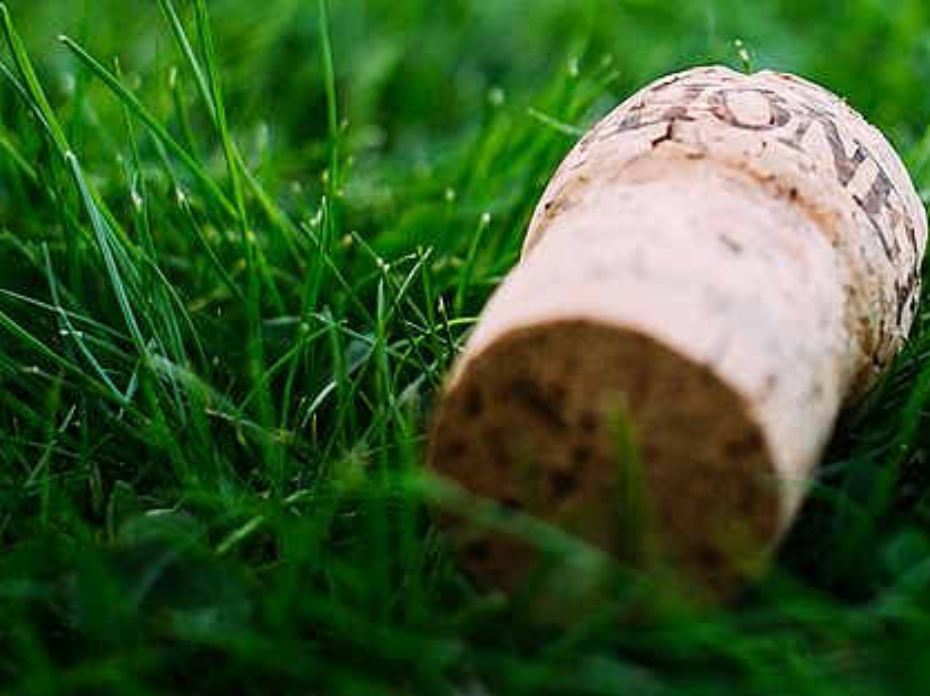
3D dist the cork at pixel [681, 330] to the point at [559, 363] (centimeters):
0.9
depth of the cork at pixel [681, 330] (centimeters):
15.1
distance from camera to the point at [770, 267] (centimeters):
15.9
line length the point at [517, 434] to the point at [770, 267] (centimeters):
2.2
the point at [559, 363] depth estimate (centimeters):
15.2
